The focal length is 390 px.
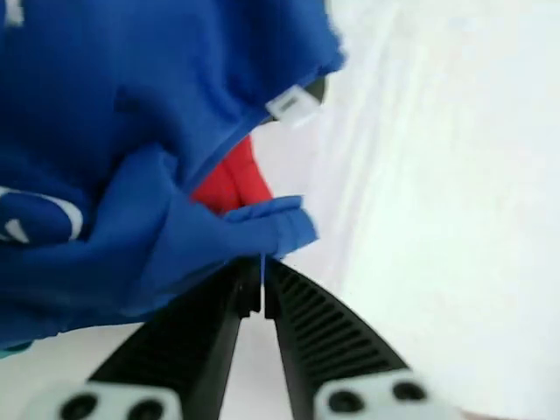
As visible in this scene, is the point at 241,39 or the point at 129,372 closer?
the point at 129,372

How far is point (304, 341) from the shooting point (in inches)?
3.49

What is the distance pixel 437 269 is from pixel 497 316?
0.145ft

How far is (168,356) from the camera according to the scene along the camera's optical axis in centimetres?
8.6

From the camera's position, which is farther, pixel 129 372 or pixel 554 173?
pixel 554 173

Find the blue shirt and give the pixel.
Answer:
(114, 114)

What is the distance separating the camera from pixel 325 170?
170 mm

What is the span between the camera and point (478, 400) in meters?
0.22

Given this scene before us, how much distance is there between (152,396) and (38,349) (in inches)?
7.16

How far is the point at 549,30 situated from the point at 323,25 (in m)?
0.10

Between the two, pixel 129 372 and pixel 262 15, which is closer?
pixel 129 372

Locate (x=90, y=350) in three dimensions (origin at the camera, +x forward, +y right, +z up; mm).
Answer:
(212, -101, -75)

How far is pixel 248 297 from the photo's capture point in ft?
0.39

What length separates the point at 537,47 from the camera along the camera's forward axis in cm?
15.0

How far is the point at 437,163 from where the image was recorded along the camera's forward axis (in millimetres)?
169

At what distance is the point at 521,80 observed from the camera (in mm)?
155

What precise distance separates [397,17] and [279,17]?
65 mm

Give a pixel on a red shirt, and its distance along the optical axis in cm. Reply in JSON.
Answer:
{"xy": [229, 179], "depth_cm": 15.6}

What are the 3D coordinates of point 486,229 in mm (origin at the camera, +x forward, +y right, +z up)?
(181, 94, -9)
